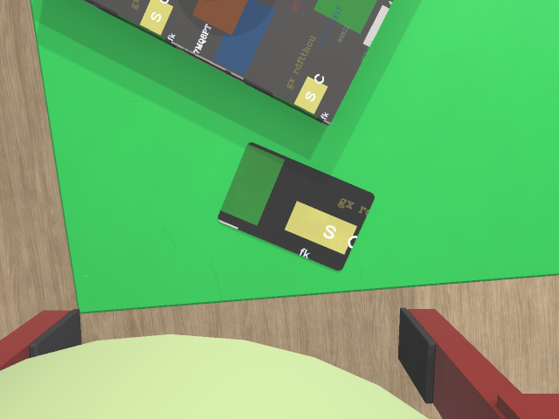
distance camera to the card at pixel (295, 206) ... 27 centimeters
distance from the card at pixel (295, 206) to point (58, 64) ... 17 centimeters
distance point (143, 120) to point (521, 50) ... 23 centimeters
